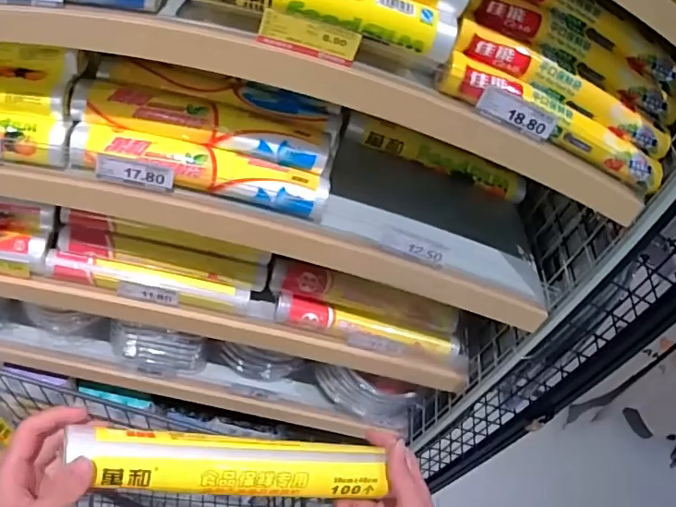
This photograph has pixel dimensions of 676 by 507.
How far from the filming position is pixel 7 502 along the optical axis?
1.077ft

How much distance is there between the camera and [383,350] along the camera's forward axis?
36.07 inches

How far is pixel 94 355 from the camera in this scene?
978 millimetres

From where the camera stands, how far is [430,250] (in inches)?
28.20

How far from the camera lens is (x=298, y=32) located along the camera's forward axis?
1.706 feet

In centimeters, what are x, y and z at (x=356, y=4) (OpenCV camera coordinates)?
(2.8, -23.0, 49.3)

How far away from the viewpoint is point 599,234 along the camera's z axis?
78.8cm

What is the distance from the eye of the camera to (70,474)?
0.344m

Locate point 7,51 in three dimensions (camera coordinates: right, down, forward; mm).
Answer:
(-360, -262, 565)

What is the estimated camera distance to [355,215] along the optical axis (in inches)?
27.76

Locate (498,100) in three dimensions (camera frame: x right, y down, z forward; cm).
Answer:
(17.3, -16.5, 57.4)

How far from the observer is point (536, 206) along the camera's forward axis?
92.4cm
